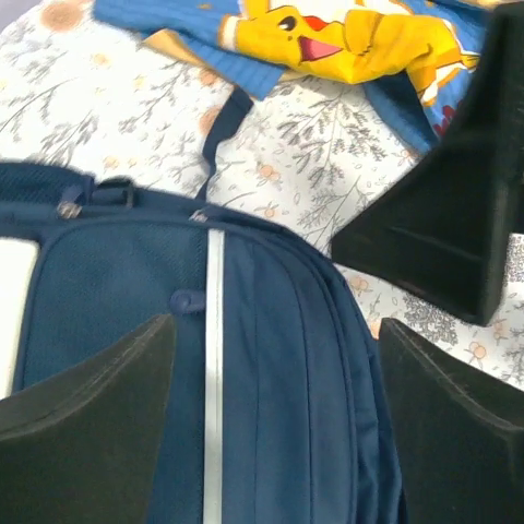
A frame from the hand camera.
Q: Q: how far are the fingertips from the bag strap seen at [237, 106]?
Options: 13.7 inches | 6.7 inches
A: 13.7 inches
